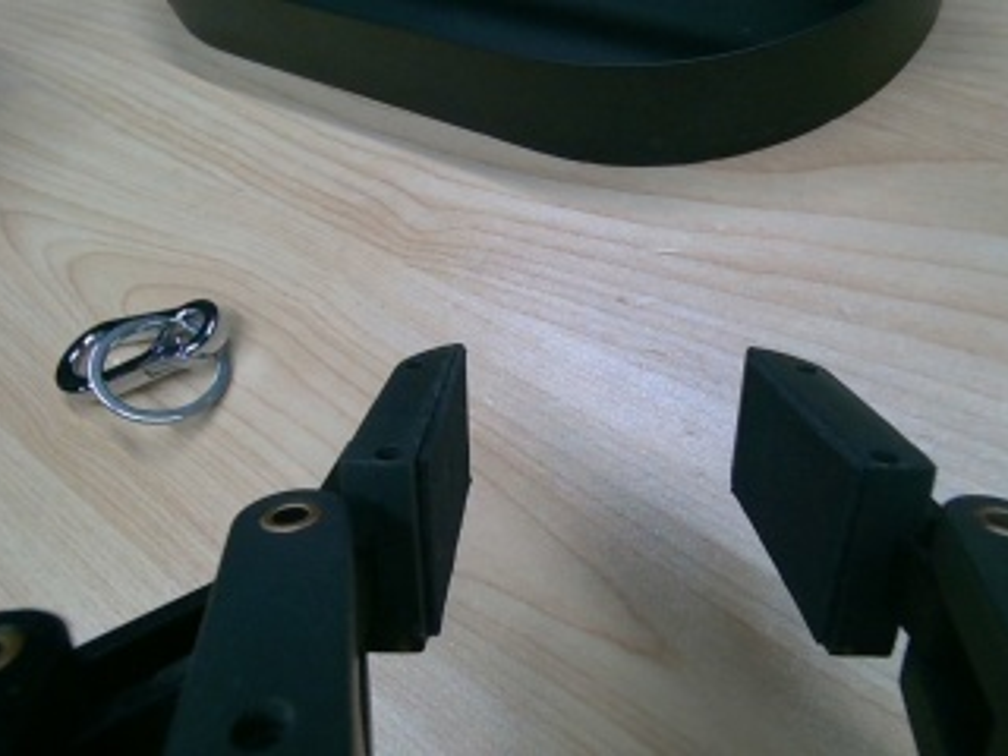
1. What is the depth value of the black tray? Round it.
about 16 cm
